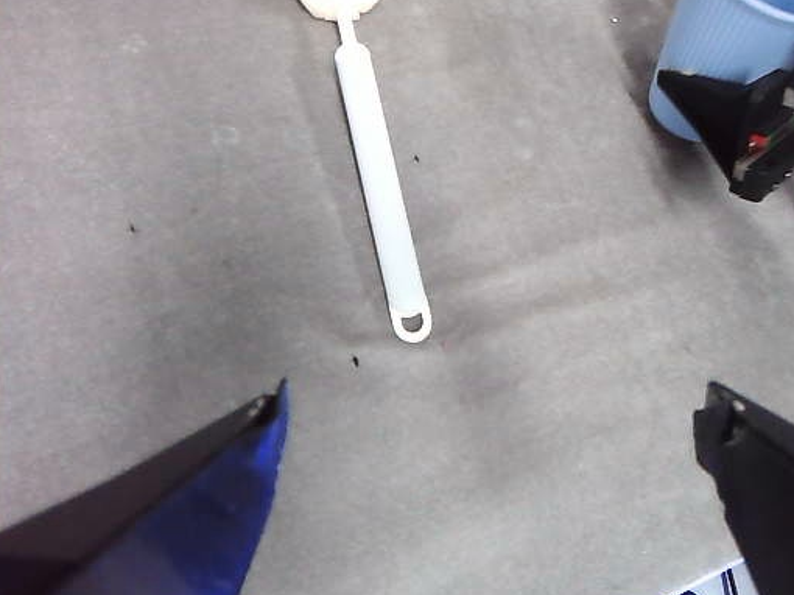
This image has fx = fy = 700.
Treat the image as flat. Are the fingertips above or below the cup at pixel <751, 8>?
Below.
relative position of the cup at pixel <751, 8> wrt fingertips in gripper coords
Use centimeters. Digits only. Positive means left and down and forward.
(-12.2, -6.8, 24.7)
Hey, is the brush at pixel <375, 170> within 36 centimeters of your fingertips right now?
Yes.
